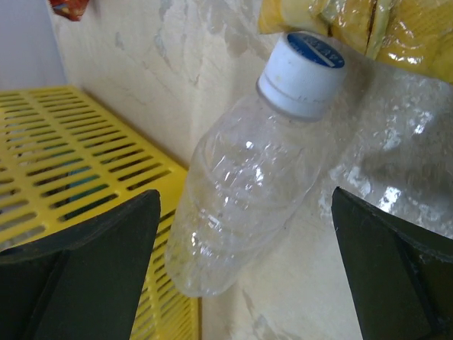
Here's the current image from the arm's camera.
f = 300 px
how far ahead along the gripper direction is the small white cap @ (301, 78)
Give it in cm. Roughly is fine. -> 1
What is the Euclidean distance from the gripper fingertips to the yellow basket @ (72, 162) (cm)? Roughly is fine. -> 17
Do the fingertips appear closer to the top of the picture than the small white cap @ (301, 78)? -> no
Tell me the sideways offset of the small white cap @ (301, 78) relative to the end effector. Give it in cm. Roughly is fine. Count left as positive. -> -2
